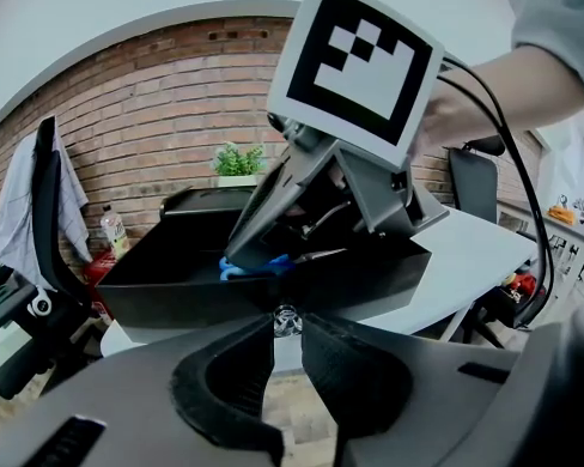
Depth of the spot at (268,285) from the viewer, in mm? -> Maybe 116 millimetres.
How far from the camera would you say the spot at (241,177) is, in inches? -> About 20.4 inches from the camera.
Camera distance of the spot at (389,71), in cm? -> It's about 5.5 centimetres away.
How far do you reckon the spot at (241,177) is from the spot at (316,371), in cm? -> They're about 52.5 centimetres apart.
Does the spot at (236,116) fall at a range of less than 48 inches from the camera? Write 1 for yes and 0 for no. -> 1
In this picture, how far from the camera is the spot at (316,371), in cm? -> The camera is 8.1 centimetres from the spot at (316,371).
